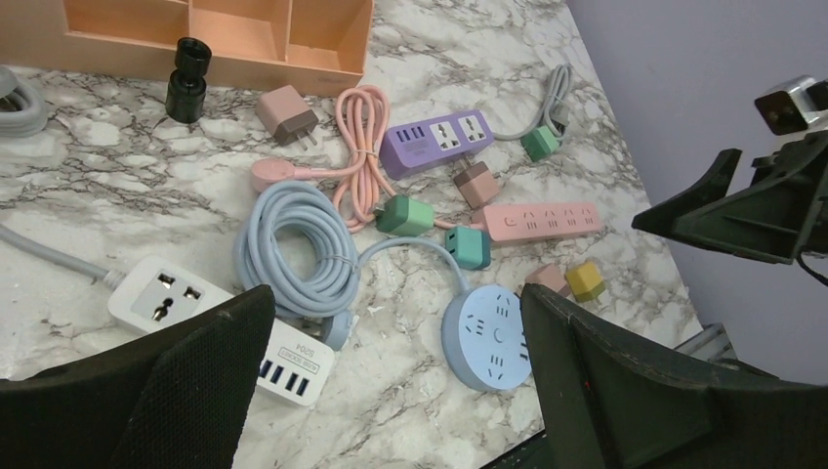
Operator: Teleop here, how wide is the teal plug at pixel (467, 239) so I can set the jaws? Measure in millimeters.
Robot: I'd put it at 50 millimeters.
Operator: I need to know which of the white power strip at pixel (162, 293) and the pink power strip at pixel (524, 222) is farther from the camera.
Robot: The pink power strip is further.
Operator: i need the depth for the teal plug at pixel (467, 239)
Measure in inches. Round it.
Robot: Close to 18 inches.
